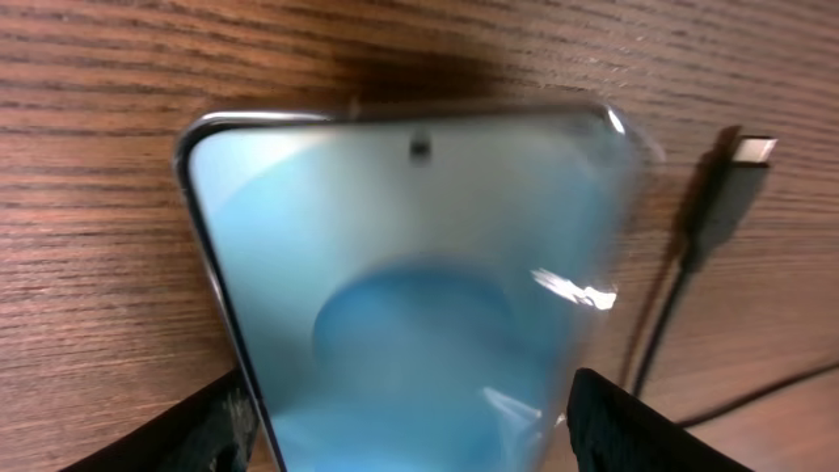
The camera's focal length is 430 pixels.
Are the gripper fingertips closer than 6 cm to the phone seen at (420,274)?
yes
